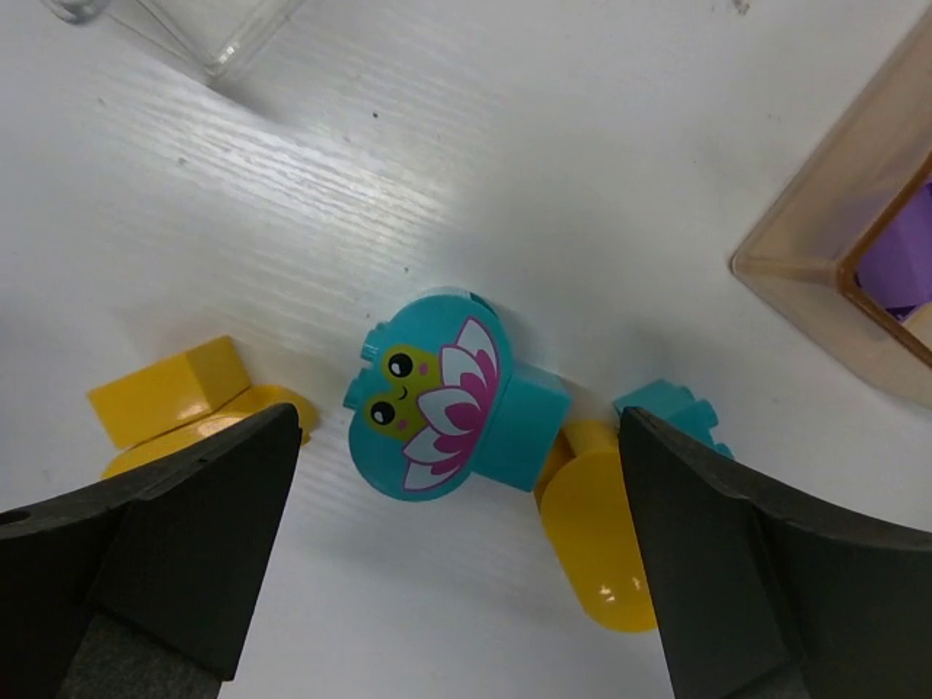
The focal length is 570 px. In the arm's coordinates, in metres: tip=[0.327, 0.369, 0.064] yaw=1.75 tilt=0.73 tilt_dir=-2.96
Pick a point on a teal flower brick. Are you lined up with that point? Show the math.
Teal flower brick: pixel (437, 396)
Spot straight below the gripper: (459, 404)
Gap right in the picture ~ -0.006 m
Gap up in the picture ~ 0.002 m
Picture right, in the arm's axes = (cos(yaw), sin(yaw)) = (cos(1.75), sin(1.75)) = (-0.178, 0.984)
Picture up, in the arm's axes = (-sin(yaw), cos(yaw)) = (-0.984, -0.178)
Move = gap right * picture right + gap up * picture up = -0.006 * (-0.178, 0.984) + 0.002 * (-0.984, -0.178) = (-0.001, -0.006) m
Goal = tip + move = (0.327, 0.369) + (-0.001, -0.006) = (0.326, 0.363) m
Length of the move = sqrt((-0.001)**2 + (-0.006)**2) = 0.006 m
Lined up (within 0.02 m)? 0.006 < 0.02, so yes
